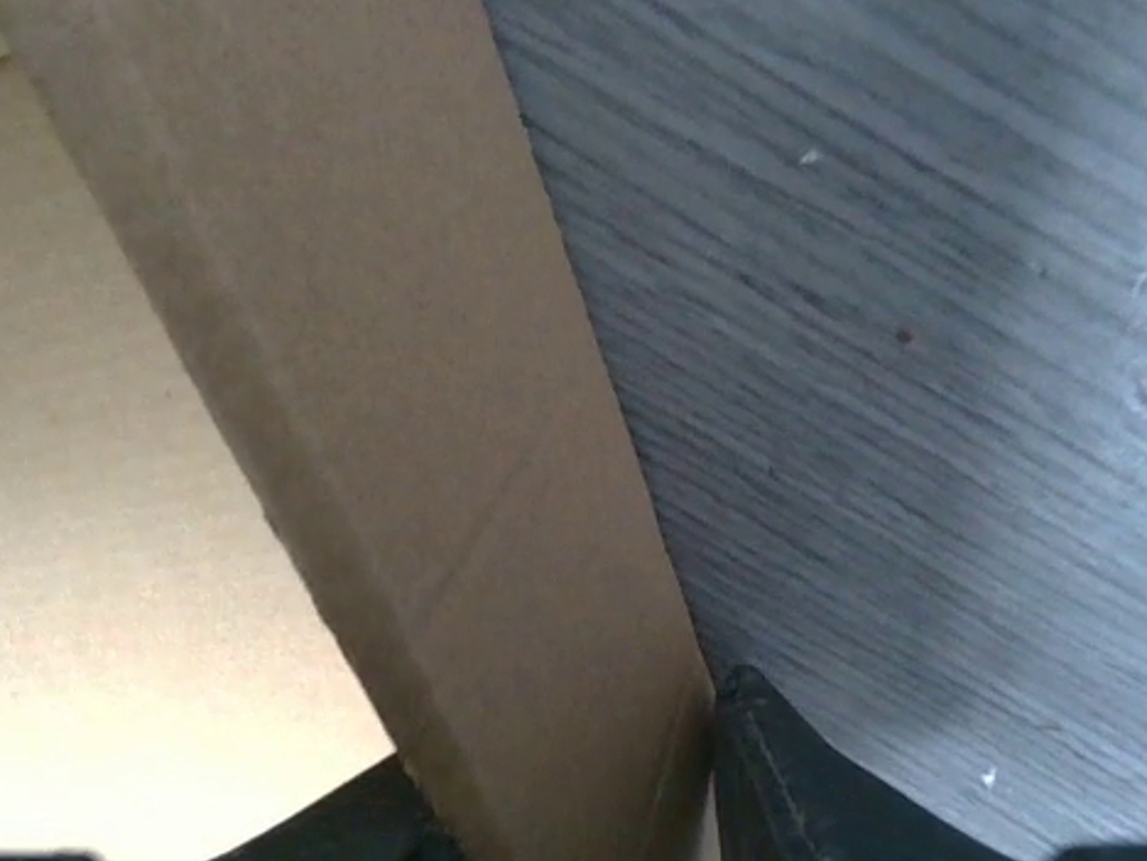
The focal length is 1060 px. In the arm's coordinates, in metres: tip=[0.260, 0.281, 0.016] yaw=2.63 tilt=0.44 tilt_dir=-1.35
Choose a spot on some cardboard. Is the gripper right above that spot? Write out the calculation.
Cardboard: pixel (273, 89)
Going straight down, the gripper lands at: (634, 653)
Gap right in the image ≈ -0.012 m
Gap up in the image ≈ 0.083 m
Image right, in the arm's axes = (cos(yaw), sin(yaw)) = (cos(2.63), sin(2.63)) = (-0.872, 0.490)
Image up, in the arm's axes = (-sin(yaw), cos(yaw)) = (-0.490, -0.872)
Move = gap right * image right + gap up * image up = -0.012 * (-0.872, 0.490) + 0.083 * (-0.490, -0.872) = (-0.030, -0.078) m
Target = tip + move = (0.260, 0.281) + (-0.030, -0.078) = (0.230, 0.203) m
Length of the move = sqrt((-0.030)^2 + (-0.078)^2) = 0.084 m
Lined up (within 0.02 m)? 0.084 >= 0.02, so no
